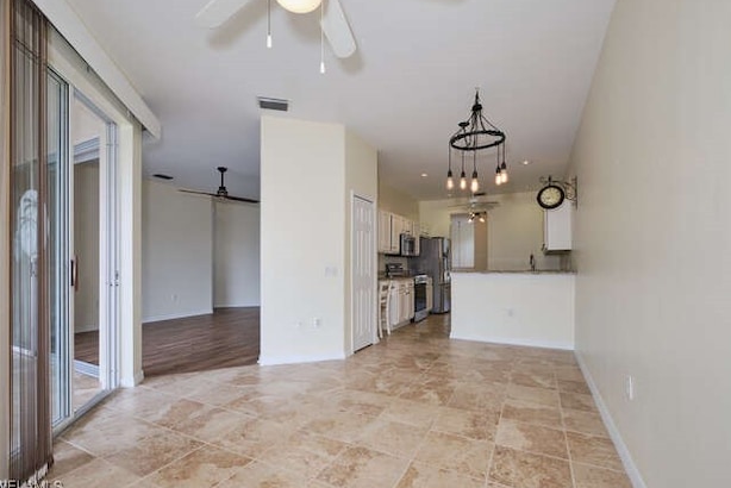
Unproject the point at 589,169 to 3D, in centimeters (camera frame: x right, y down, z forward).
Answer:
(216, -72, 346)

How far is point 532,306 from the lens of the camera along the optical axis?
5135 millimetres

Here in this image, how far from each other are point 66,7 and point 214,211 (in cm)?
722

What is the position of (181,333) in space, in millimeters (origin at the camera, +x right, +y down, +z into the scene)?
(-3096, 1514, 5926)

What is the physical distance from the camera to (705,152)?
1172mm

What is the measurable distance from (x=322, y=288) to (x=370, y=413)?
1824 mm

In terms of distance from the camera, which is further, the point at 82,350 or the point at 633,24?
the point at 82,350

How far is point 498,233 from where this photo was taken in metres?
8.56

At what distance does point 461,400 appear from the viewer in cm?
304

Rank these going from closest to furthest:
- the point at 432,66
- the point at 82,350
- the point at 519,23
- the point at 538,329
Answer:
the point at 519,23 < the point at 432,66 < the point at 82,350 < the point at 538,329

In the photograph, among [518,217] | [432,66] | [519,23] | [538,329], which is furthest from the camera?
[518,217]

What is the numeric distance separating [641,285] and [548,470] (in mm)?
1148

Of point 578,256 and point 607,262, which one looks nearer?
point 607,262

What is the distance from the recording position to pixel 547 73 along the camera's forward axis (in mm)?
3148

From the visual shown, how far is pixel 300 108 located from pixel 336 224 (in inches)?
54.3

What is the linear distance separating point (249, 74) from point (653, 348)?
346 cm

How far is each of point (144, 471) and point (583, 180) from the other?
4511mm

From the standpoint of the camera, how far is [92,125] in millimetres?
3187

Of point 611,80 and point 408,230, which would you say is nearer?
point 611,80

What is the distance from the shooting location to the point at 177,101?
12.2 ft

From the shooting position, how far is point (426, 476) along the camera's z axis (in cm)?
194

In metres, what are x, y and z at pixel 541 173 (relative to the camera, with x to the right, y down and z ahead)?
(3.23, -1.30, 6.59)

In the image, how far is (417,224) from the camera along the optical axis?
843cm
